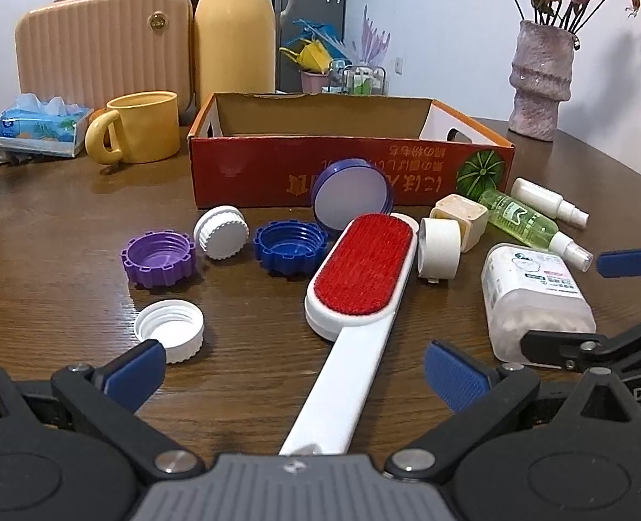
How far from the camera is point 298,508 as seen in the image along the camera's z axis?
5.0 centimetres

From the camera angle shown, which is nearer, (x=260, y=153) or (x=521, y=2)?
(x=260, y=153)

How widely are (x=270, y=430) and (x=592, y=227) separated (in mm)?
429

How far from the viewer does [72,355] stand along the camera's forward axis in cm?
20.9

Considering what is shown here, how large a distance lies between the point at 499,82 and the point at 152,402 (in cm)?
135.1

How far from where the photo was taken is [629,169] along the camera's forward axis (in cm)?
65.9

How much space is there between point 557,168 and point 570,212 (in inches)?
9.52

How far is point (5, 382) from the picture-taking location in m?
0.071

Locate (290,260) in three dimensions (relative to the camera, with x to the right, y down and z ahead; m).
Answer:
(-0.020, 0.000, 0.277)

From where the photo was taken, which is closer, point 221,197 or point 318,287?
point 318,287

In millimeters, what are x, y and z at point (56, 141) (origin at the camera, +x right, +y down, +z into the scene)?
(-367, -164, 463)

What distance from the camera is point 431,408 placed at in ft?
0.661

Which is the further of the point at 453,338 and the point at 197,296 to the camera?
the point at 197,296

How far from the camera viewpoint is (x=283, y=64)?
2.943 metres

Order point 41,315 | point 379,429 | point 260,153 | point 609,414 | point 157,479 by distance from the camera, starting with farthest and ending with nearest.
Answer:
point 260,153
point 41,315
point 379,429
point 609,414
point 157,479

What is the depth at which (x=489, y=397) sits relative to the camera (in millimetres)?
82

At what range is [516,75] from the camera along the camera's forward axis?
2.307ft

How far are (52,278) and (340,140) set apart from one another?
0.270 meters

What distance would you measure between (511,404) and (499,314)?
15.4 cm

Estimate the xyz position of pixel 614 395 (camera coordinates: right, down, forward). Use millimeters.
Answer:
(71, 33, 75)

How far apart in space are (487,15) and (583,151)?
0.733m

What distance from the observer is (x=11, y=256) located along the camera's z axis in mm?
285

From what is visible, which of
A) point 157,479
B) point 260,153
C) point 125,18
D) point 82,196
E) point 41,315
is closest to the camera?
point 157,479
